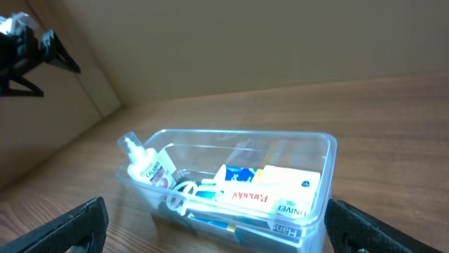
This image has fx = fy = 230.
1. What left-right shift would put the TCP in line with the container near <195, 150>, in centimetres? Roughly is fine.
left by 5 cm
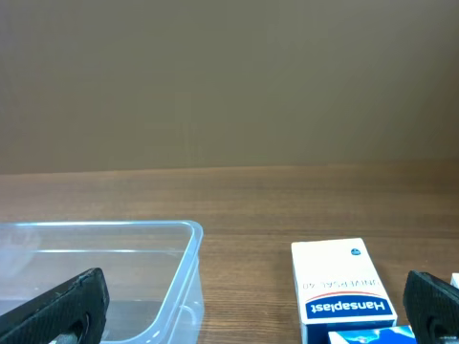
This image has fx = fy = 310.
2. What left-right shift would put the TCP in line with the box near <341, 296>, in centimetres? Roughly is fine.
right by 7 cm
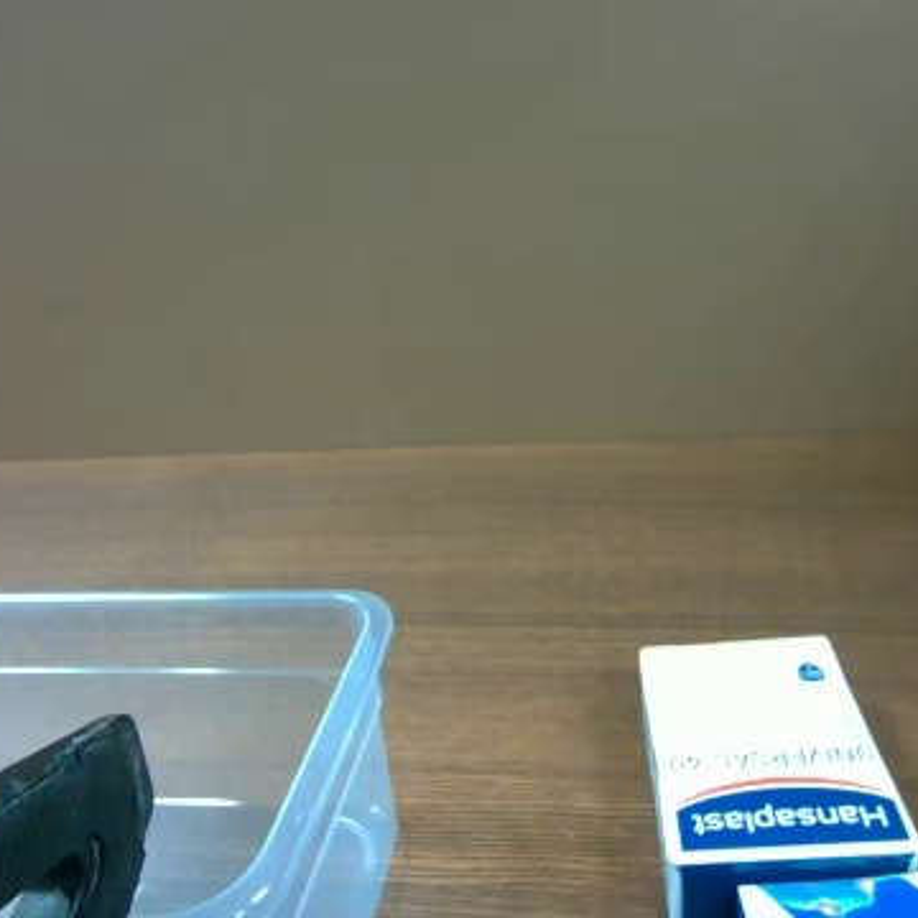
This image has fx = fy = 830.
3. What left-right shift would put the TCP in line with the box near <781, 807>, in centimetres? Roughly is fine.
right by 7 cm
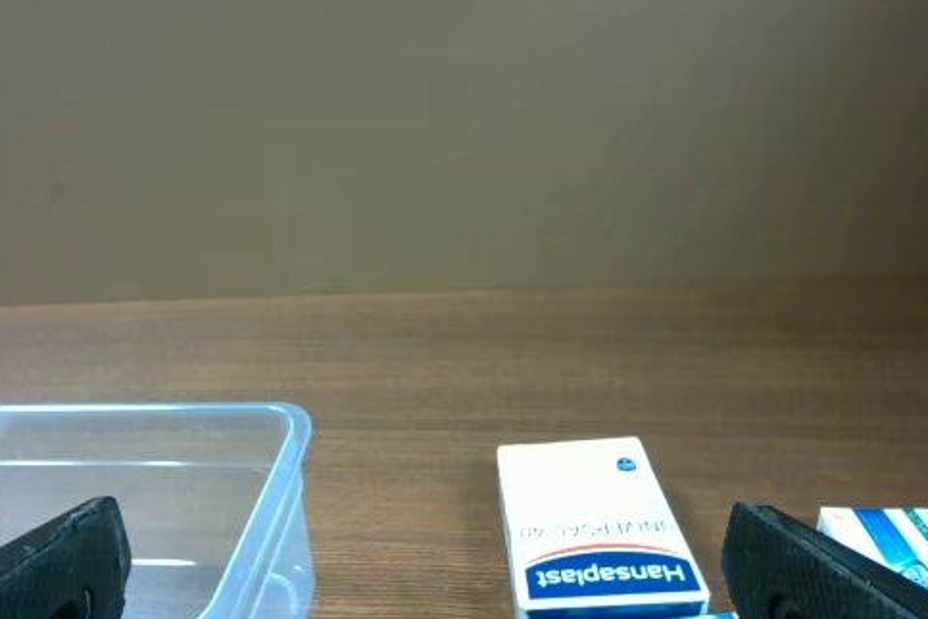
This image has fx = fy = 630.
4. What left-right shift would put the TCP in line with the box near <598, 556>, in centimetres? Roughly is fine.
right by 7 cm
